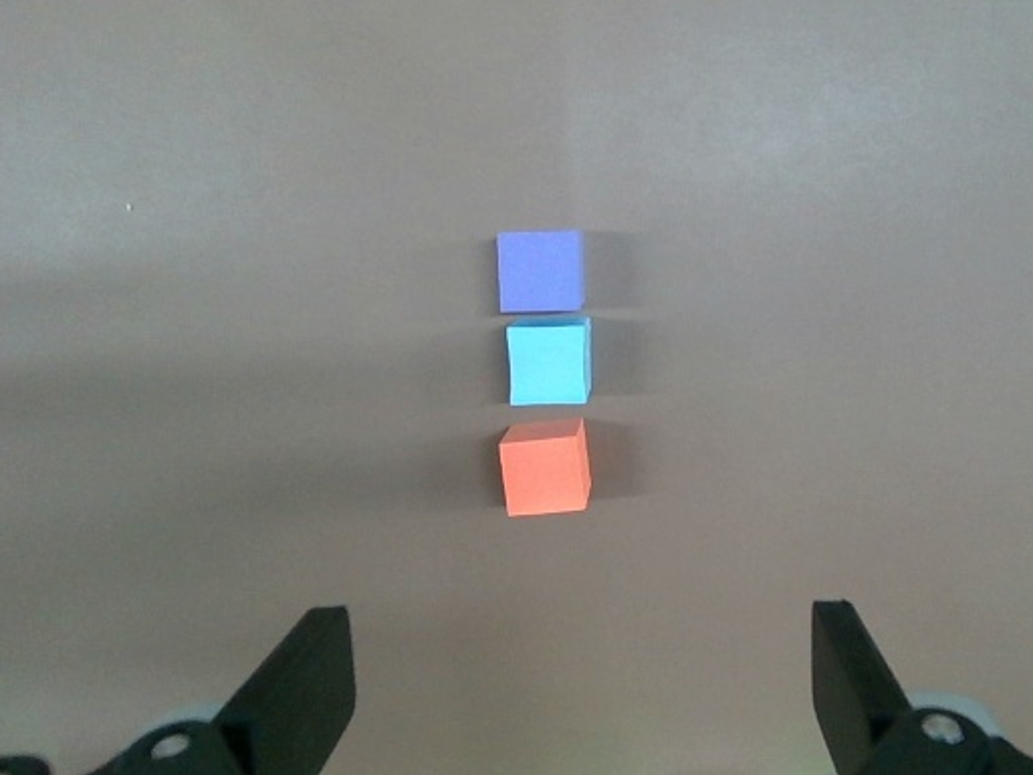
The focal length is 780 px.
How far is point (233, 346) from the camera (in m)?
0.661
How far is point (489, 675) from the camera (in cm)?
70.8
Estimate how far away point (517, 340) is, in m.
0.598
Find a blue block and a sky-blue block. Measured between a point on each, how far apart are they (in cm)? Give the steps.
Blue block: pixel (541, 263), depth ~ 58.7 cm
Sky-blue block: pixel (551, 368), depth ~ 60.1 cm
Difference across the image ~ 8.0 cm
Depth difference = 60.1 - 58.7 = 1.4 cm
Total distance = sqrt(difference across the image**2 + depth difference**2) = sqrt(8.0**2 + 1.4**2) = 8.1 cm
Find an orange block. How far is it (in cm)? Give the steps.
Location: (541, 455)
Opposite edges: (540, 423), (550, 513)
Apparent size = sqrt((550 - 540)**2 + (513 - 423)**2) = 91 px
Actual size ~ 7.3 cm
Distance = focal length * actual size / apparent size = 780 * 7.3 / 91 = 62.6 cm
